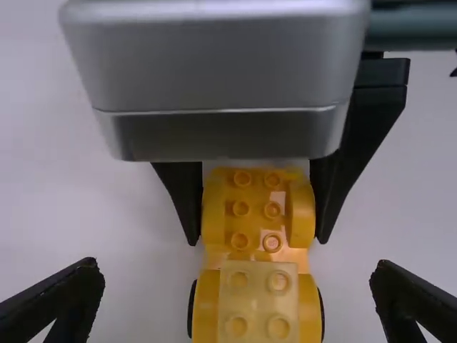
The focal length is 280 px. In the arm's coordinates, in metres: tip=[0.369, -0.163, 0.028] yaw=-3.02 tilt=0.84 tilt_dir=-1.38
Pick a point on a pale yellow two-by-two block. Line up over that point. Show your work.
Pale yellow two-by-two block: at (258, 301)
Going straight down, the gripper lands at: (240, 277)
Gap right in the picture ≈ 0.007 m
Gap up in the picture ≈ -0.009 m
Picture right, in the arm's axes = (cos(yaw), sin(yaw)) = (cos(-3.02), sin(-3.02)) = (-0.993, -0.121)
Picture up, in the arm's axes = (-sin(yaw), cos(yaw)) = (0.121, -0.993)
Move = gap right × picture right + gap up × picture up = 0.007 × (-0.993, -0.121) + (-0.009) × (0.121, -0.993) = (-0.008, 0.008) m
New position = tip + move = (0.369, -0.163) + (-0.008, 0.008) = (0.361, -0.155) m
Length of the move = √((-0.008)² + 0.008²) = 0.011 m
Lined up already (within 0.02 m)? 0.011 < 0.02, so yes
